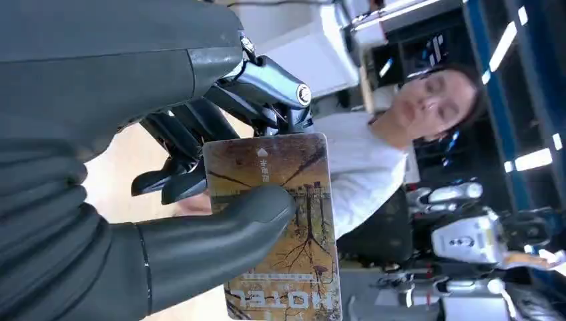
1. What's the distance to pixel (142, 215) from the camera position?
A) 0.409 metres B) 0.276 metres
A
